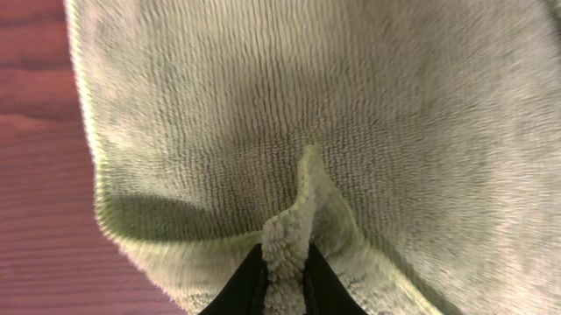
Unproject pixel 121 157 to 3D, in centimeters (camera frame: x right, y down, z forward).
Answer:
(-6.1, 0.0, 10.6)

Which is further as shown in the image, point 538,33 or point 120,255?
point 120,255

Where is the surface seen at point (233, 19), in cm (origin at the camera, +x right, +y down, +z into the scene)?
(-1.7, -4.8, 9.8)

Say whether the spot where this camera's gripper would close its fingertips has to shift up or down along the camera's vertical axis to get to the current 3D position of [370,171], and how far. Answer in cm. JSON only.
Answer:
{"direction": "up", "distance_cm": 2.9}

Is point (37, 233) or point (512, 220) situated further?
point (37, 233)

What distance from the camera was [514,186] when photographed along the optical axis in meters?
0.097

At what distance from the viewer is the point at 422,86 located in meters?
0.097

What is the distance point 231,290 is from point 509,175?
0.323 ft

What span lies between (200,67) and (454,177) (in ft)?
0.320

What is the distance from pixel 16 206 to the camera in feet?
0.386

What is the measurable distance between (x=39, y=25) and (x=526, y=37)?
0.173m

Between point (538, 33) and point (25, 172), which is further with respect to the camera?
point (25, 172)

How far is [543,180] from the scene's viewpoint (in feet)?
0.314

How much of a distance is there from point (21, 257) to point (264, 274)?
4.51 inches

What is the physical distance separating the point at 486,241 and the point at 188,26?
12.9cm

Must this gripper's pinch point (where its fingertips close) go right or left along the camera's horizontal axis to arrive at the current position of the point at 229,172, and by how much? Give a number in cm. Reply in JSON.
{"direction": "left", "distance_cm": 1.9}

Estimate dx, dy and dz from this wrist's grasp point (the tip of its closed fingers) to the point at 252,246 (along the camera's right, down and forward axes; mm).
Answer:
(-11, 0, 11)

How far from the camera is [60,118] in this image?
11.1cm

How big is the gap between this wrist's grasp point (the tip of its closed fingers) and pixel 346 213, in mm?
28

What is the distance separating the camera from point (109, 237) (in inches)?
4.54

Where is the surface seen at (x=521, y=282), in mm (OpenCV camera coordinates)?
(84, 44, 99)

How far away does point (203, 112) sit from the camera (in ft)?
0.337

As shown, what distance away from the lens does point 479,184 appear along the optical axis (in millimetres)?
98

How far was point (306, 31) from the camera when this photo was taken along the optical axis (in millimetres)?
97
